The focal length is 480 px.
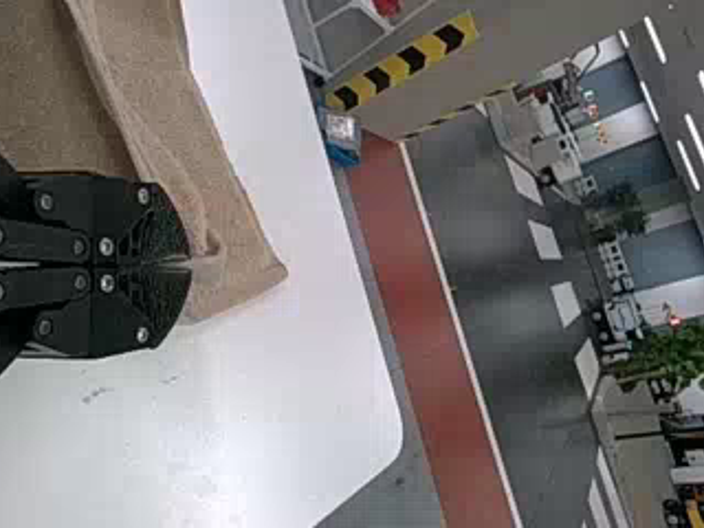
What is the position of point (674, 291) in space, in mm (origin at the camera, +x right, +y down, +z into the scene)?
(8733, 746, 12876)

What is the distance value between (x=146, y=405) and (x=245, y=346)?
95 millimetres

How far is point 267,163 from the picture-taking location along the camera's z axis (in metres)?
0.46

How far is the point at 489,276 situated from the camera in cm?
401.4

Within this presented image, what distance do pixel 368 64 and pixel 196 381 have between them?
2223mm

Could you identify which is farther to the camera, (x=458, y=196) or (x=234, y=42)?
(x=458, y=196)

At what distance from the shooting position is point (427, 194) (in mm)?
3392

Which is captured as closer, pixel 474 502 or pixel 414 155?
pixel 474 502

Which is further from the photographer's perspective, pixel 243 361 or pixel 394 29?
pixel 394 29

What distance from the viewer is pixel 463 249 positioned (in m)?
3.68

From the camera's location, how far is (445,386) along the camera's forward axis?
263.5 centimetres

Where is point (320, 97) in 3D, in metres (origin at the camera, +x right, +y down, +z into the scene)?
(-0.162, -0.839, 2.404)

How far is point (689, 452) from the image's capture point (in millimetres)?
10558

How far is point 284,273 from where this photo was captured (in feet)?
1.33

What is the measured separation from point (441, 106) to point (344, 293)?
8.078 feet

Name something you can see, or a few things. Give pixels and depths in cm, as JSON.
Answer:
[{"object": "towel", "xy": [227, 221], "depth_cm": 36.1}]

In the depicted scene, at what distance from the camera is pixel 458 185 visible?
13.476 ft

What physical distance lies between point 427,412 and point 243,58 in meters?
2.15
